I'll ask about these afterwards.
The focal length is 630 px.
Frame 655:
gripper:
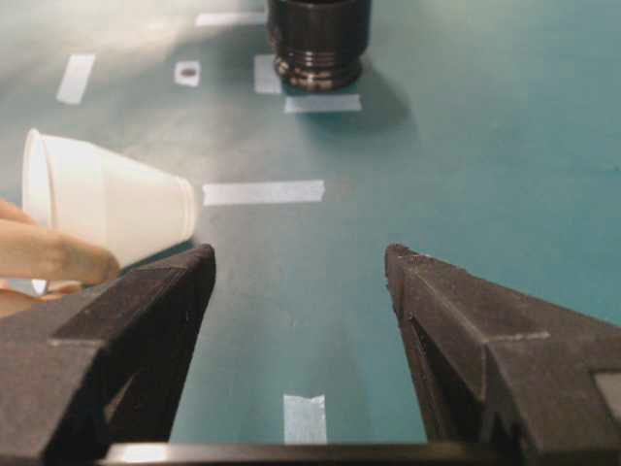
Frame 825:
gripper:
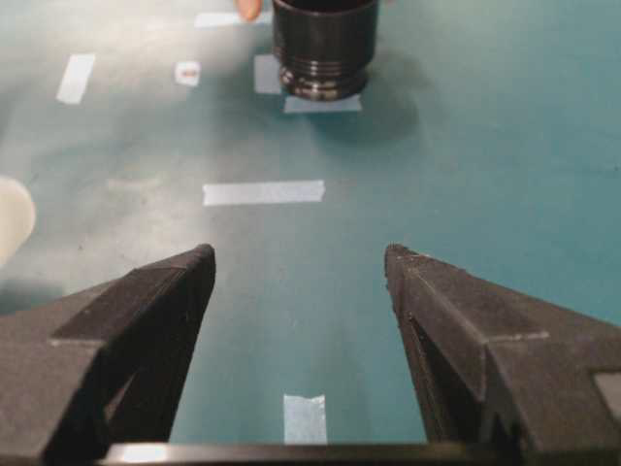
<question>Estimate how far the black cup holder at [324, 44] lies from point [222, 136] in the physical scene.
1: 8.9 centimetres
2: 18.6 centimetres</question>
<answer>1</answer>
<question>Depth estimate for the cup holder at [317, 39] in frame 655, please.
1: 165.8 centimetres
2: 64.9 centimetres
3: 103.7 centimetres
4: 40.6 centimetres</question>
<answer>4</answer>
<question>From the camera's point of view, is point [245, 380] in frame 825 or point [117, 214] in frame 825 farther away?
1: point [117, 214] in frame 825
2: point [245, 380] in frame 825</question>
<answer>1</answer>
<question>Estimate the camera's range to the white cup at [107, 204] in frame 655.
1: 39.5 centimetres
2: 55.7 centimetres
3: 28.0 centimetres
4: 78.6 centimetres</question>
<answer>3</answer>
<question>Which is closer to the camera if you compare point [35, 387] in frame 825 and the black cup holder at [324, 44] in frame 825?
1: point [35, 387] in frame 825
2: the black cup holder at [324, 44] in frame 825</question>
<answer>1</answer>
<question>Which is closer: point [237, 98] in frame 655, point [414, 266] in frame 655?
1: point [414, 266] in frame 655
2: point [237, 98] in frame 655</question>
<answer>1</answer>
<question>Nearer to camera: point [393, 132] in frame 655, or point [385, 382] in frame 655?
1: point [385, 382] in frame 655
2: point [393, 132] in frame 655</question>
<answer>1</answer>
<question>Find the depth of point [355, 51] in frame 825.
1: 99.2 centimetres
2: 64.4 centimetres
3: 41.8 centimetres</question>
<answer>3</answer>
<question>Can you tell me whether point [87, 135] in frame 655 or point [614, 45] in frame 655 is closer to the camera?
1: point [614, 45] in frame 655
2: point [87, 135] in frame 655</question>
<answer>2</answer>
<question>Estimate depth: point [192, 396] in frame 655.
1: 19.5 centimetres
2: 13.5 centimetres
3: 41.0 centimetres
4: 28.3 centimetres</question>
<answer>4</answer>
